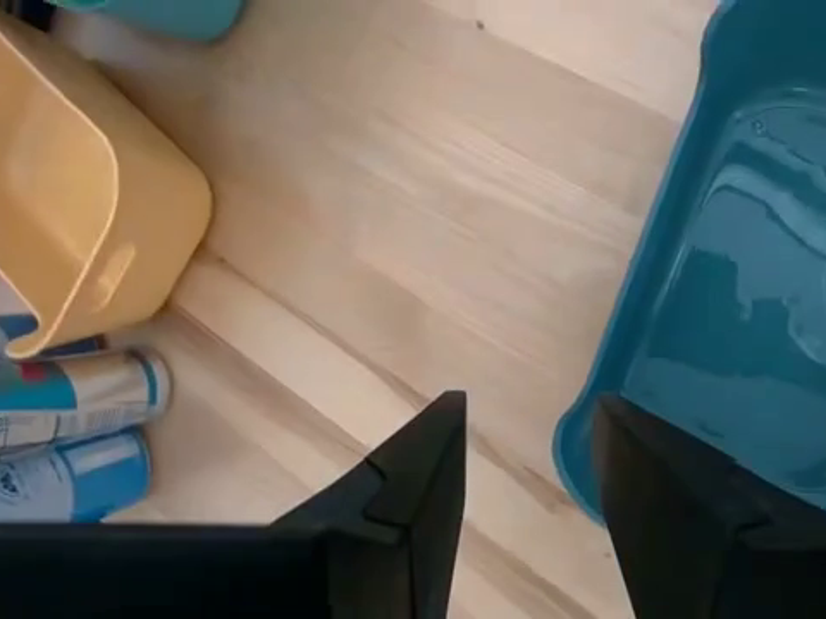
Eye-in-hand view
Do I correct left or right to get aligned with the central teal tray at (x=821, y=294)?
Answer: right
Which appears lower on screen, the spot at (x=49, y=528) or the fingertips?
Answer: the spot at (x=49, y=528)
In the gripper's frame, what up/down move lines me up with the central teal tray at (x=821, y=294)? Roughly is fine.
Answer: down 22 millimetres
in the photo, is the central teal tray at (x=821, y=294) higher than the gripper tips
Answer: yes
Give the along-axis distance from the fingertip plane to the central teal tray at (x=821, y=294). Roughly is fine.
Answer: 136 millimetres
